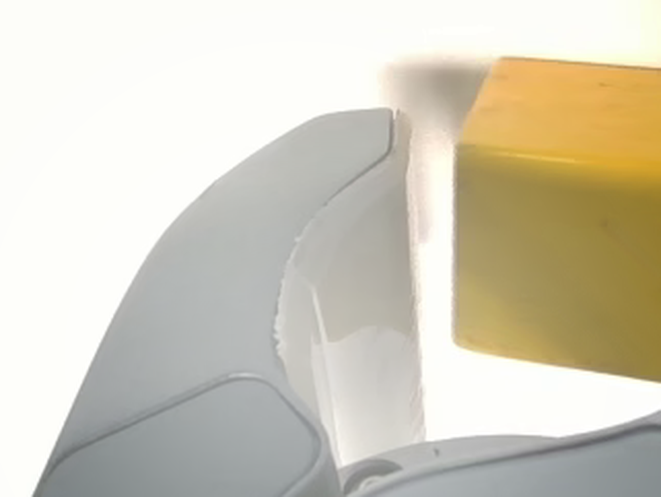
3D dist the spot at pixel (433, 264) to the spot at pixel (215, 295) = 10 cm.
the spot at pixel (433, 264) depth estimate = 18 cm.
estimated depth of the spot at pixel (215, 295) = 9 cm.
